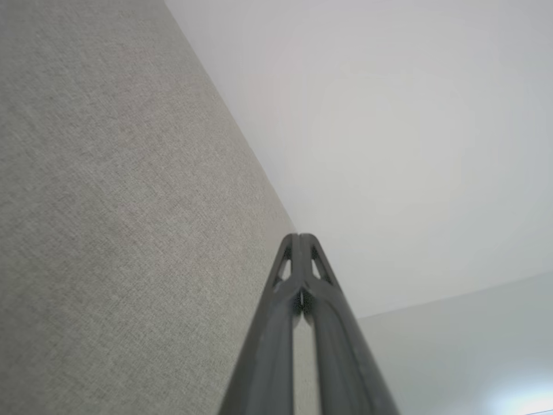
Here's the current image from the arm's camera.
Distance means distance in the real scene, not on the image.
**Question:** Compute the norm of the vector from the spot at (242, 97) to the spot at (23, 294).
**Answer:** about 52 cm

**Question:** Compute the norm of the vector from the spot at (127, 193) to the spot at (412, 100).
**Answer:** about 51 cm

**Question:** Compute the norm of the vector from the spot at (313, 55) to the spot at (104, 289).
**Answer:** about 51 cm

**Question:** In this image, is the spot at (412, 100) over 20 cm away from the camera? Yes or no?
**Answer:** yes

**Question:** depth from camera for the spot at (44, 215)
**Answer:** about 16 cm

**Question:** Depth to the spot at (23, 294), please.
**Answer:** about 14 cm

